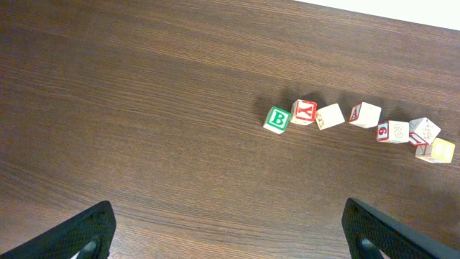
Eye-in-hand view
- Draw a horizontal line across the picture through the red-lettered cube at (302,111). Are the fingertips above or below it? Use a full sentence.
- The fingertips appear below the red-lettered cube at (302,111) in the picture.
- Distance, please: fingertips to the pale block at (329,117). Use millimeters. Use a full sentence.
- Measured at the fingertips, my distance to the pale block at (329,117) is 301 mm.
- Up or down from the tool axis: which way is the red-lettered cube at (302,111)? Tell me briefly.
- Move down.
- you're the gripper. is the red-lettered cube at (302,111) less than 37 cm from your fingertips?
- yes
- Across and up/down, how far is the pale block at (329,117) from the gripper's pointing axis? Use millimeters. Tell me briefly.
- Shift 149 mm right and 65 mm down.
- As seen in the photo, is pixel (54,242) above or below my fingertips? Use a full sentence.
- In the photo, pixel (54,242) is below the fingertips.
